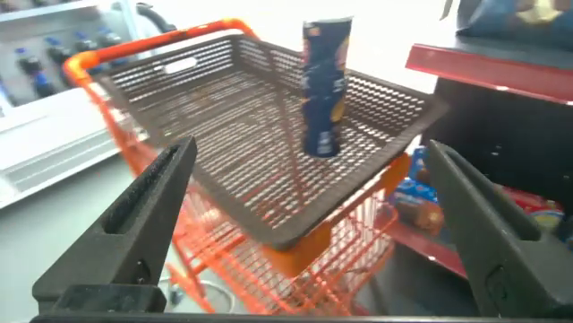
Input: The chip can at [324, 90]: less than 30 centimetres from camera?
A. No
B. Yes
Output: A. No
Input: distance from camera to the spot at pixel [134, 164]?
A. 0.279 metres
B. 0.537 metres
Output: B. 0.537 metres
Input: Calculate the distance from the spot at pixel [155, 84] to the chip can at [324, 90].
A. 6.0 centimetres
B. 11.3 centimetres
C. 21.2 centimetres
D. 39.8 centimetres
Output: D. 39.8 centimetres
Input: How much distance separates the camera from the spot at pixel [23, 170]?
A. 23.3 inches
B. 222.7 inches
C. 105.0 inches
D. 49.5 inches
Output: D. 49.5 inches
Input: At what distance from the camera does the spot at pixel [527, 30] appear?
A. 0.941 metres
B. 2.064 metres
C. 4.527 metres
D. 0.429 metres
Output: D. 0.429 metres
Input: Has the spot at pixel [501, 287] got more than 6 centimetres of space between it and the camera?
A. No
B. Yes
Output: B. Yes
